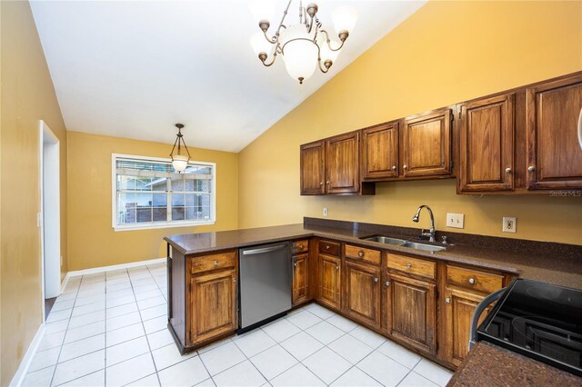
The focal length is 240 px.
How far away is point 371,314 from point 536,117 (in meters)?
1.99

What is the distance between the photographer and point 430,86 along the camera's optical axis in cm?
239

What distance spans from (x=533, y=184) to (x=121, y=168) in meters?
5.46

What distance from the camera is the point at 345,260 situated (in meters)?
2.52

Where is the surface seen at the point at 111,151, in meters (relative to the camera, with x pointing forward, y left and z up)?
(4.23, 3.17, 0.75)

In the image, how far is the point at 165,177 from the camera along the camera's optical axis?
4.86 m

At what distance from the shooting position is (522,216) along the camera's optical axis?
1872 millimetres

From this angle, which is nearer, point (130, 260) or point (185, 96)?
point (185, 96)

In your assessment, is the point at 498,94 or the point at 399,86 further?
the point at 399,86

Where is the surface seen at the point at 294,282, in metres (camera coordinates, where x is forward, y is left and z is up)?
(2.70, -0.04, -1.01)

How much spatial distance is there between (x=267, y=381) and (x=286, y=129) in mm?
3454

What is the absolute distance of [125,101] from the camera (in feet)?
11.0

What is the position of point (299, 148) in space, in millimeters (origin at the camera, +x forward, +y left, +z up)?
(3838, -138, 721)

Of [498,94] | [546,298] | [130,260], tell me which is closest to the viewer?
[546,298]

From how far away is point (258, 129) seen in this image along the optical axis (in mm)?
4621

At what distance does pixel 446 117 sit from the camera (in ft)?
6.63

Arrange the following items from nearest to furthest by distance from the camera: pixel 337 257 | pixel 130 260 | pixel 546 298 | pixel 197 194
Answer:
pixel 546 298 < pixel 337 257 < pixel 130 260 < pixel 197 194

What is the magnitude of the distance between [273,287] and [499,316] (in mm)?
1935

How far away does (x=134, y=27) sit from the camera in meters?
2.30

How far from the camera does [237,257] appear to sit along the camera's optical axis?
223 cm

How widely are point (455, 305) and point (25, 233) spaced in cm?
342

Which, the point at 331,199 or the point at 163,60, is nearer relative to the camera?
the point at 163,60

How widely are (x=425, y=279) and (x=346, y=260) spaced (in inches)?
30.6
